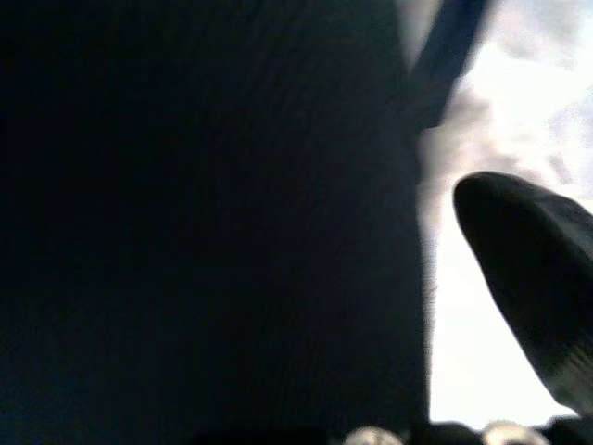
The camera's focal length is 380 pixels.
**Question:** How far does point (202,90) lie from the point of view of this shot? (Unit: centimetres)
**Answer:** Approximately 6.5 centimetres.

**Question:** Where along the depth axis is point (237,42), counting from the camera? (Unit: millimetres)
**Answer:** Approximately 66 millimetres.

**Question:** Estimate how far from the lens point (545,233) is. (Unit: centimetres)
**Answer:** Approximately 7.0 centimetres.

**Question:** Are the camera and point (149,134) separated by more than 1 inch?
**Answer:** Yep.

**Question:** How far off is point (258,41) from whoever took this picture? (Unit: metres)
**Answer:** Approximately 0.067 metres.

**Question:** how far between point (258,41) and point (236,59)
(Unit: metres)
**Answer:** Approximately 0.006 metres.

